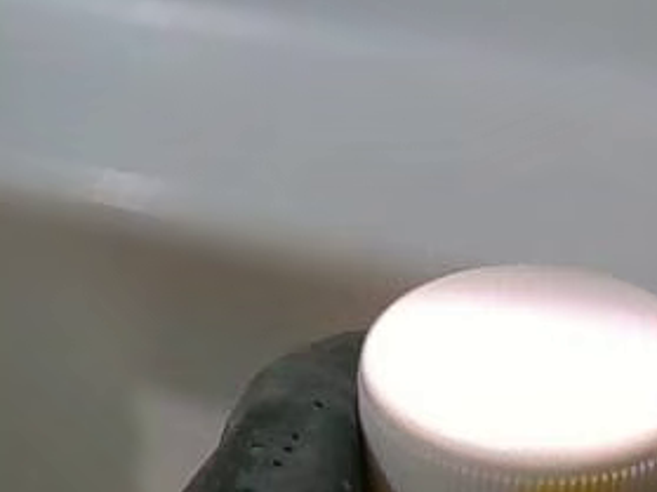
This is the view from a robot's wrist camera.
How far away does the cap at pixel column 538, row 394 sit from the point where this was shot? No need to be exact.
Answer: Around 3 inches.
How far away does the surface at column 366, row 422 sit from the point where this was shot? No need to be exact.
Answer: Around 3 inches.
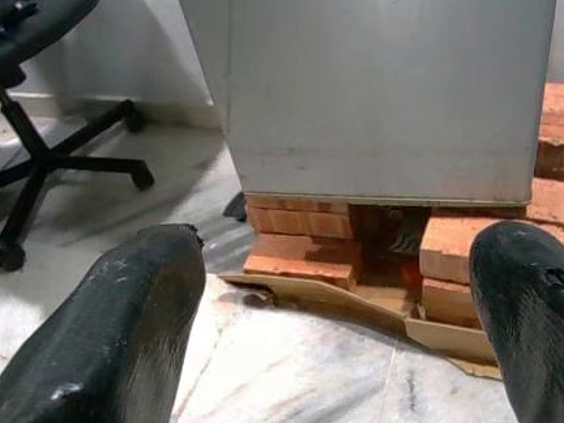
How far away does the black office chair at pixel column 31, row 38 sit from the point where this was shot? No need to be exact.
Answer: Around 42 inches.
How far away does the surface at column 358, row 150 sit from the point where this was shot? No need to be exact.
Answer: Around 30 inches.
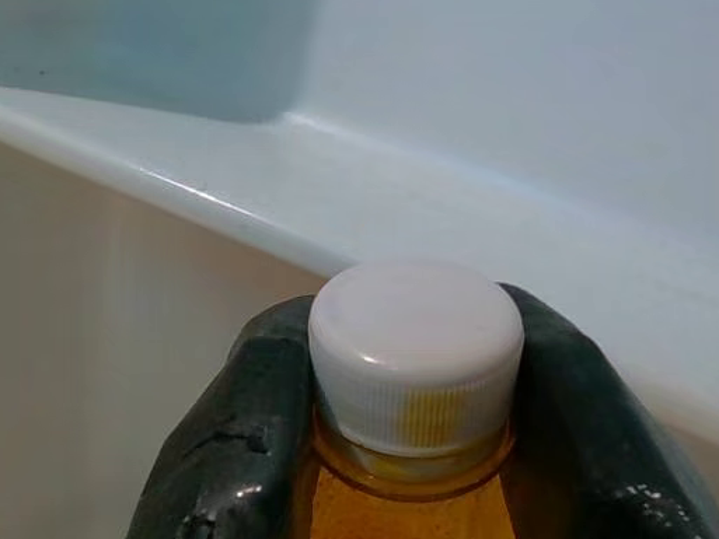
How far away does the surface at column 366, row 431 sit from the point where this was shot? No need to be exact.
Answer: Around 3 inches.
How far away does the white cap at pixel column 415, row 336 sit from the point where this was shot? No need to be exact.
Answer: Around 3 inches.
